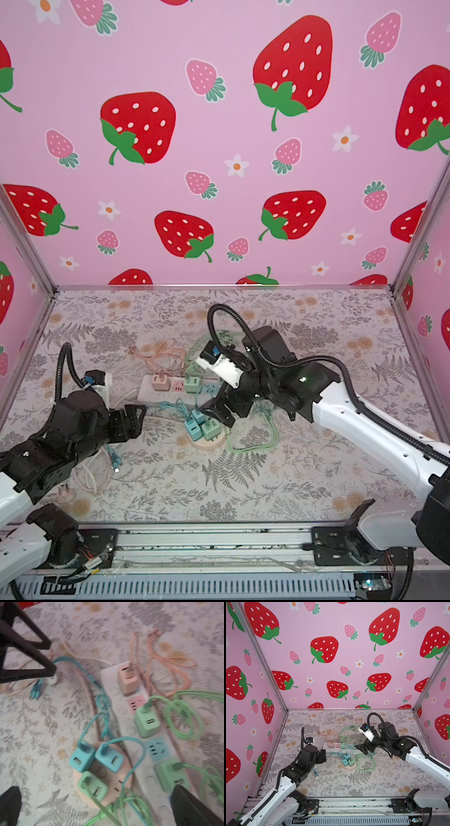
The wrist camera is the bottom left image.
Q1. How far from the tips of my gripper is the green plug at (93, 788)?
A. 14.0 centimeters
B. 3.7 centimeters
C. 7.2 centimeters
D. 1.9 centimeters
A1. A.

